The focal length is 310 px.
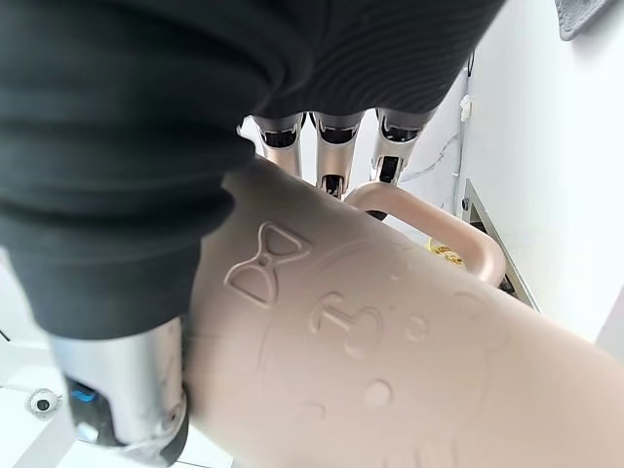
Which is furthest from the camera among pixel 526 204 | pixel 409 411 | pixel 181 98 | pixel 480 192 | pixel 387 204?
pixel 480 192

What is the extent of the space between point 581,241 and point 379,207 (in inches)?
9.49

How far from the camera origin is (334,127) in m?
0.11

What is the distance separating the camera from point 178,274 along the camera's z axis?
63 mm

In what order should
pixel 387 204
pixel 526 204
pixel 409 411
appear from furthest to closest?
pixel 526 204 > pixel 387 204 > pixel 409 411

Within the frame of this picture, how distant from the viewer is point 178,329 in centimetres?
7.3

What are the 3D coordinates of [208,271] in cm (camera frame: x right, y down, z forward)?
(-2.5, 0.6, 8.5)

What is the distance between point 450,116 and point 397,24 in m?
0.76

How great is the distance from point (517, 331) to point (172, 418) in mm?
92

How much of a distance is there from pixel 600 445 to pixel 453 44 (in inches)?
3.86

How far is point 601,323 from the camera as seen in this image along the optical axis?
0.25 m

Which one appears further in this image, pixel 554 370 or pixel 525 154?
pixel 525 154

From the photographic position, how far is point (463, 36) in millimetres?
63

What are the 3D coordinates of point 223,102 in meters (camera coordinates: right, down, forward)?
(-0.013, -0.025, 0.052)

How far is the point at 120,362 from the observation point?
0.207 ft

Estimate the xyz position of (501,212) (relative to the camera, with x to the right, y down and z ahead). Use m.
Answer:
(0.307, -0.059, 0.464)

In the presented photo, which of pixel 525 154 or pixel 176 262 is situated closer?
pixel 176 262

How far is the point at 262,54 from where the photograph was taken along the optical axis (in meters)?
0.05

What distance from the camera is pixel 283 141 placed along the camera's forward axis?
0.12 metres

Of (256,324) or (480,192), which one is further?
(480,192)

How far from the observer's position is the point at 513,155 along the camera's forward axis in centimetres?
41.8

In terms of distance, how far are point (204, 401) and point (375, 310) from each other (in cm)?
5.2

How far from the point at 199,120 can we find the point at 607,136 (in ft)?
1.03
